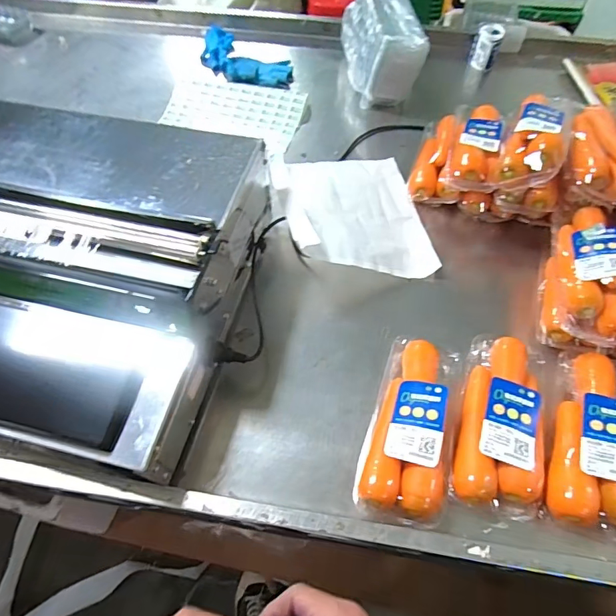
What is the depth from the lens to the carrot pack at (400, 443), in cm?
52.4
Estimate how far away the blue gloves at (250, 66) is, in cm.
99.7
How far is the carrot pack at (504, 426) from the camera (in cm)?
52.5
